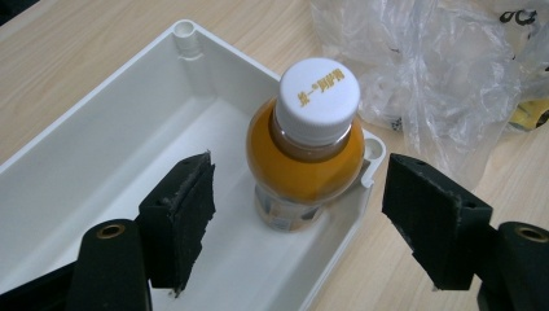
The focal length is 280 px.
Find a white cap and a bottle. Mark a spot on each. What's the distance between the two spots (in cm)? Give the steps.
White cap: pixel (319, 96), depth: about 9.9 cm
Bottle: pixel (306, 139), depth: about 10.4 cm
Offset in the image plane: about 1.5 cm
Depth offset = 10.4 - 9.9 = 0.5 cm
Total distance = sqrt(offset in the image plane^2 + depth offset^2) = sqrt(1.5^2 + 0.5^2) = 1.6 cm
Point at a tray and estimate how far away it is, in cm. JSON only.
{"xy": [168, 110], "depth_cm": 27.1}
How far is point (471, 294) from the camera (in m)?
0.231
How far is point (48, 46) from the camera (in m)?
0.316
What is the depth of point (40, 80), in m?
0.298
